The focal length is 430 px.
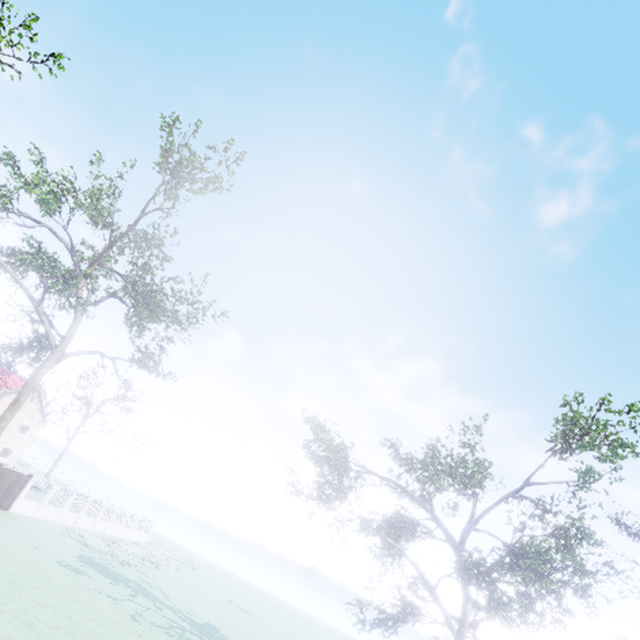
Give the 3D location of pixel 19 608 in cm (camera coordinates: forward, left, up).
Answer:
(1228, 956, -915)

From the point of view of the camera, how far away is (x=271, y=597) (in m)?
68.5

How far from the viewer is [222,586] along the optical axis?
158 ft

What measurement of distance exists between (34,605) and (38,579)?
340 centimetres

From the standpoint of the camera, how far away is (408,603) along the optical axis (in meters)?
18.8

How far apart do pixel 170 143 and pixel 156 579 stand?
34710mm

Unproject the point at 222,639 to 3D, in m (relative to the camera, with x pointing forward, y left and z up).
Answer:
(21.90, 5.42, -17.51)

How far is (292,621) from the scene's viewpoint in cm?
4986

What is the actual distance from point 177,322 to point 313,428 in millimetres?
23208

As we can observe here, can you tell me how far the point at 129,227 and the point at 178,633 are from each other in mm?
32824

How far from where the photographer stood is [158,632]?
17162 millimetres

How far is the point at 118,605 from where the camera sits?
18.1 metres

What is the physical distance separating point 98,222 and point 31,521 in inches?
1052

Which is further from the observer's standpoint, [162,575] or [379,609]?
[162,575]

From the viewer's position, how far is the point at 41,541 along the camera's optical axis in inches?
892

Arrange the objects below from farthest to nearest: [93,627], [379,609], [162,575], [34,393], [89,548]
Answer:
[34,393]
[162,575]
[89,548]
[379,609]
[93,627]

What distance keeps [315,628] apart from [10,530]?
162 feet

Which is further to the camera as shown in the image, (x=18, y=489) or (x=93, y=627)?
(x=18, y=489)

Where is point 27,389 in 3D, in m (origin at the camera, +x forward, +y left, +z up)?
(35.16, 25.34, -6.04)

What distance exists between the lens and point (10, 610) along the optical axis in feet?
38.5

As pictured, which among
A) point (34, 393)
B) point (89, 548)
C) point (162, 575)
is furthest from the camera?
point (34, 393)

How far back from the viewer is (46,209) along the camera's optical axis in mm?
38972

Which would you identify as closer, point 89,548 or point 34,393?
point 89,548
